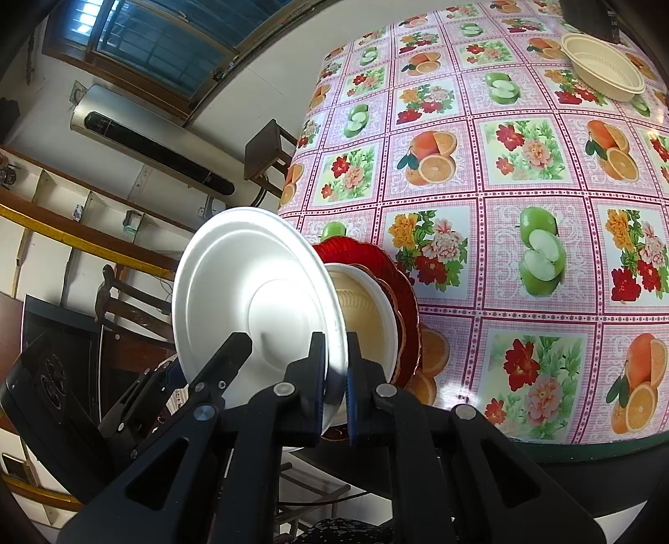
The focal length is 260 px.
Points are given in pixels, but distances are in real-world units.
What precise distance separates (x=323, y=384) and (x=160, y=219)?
1974 millimetres

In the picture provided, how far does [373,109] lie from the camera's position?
1.178 ft

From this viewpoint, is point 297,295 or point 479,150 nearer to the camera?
point 297,295

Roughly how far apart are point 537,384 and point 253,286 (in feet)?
0.78

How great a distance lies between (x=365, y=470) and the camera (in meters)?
0.21

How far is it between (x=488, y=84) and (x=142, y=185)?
7.364ft

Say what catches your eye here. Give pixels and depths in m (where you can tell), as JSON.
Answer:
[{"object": "red plate", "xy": [376, 255], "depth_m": 0.226}, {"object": "cream bowl", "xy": [368, 318]}]

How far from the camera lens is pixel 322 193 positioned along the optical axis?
367 millimetres

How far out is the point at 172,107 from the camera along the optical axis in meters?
1.33

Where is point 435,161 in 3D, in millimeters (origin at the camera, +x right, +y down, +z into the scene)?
(123, -136, 267)

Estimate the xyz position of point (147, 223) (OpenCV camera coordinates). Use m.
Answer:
(-1.372, -0.392, 1.537)

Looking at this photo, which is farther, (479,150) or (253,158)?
(253,158)

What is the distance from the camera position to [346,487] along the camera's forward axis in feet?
2.93

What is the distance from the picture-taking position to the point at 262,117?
1496 mm

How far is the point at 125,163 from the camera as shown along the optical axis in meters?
1.41

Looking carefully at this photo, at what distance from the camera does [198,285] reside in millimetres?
156

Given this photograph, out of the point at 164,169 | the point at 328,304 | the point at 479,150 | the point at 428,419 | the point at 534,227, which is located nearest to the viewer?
the point at 428,419

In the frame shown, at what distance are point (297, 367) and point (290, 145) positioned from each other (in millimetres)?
1673
